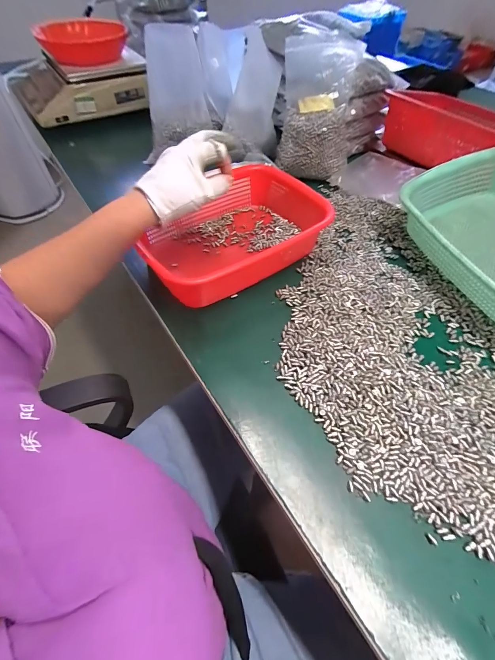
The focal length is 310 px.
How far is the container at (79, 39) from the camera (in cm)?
87.3
